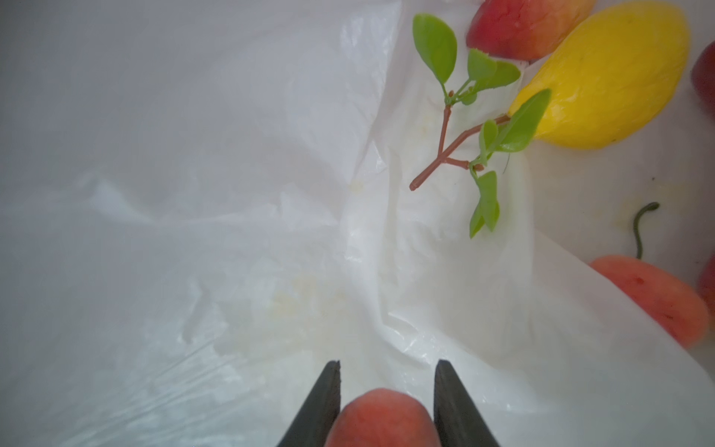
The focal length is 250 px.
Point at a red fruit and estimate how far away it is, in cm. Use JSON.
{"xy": [520, 30], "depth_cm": 15.0}
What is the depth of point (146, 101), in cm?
33.4
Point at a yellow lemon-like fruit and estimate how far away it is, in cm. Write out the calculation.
Location: (612, 73)
Opposite edges: (567, 37), (655, 115)
Size in pixels = √((655 - 567)² + (115 - 37)²) = 118 px
Physical size ≈ 5.1 cm
Distance = focal length × physical size / size in pixels = 250 × 5.1 / 118 = 10.8 cm
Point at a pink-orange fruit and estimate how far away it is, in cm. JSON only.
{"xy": [383, 419], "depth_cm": 6.8}
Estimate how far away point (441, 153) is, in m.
0.167
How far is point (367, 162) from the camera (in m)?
0.189
